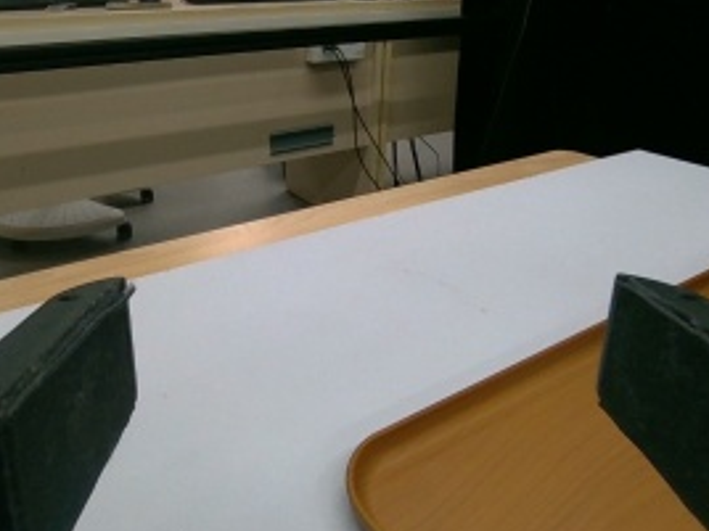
> Which is the more faraway one, the point at <538, 513> or the point at <337, 149>?
That would be the point at <337, 149>.
> I'd like the distance from the camera to the point at <384, 484>.
I'd estimate 24.7 centimetres.
> How far do you reckon the point at <538, 513> is from the point at <480, 281>?
Just about 20.4 centimetres.
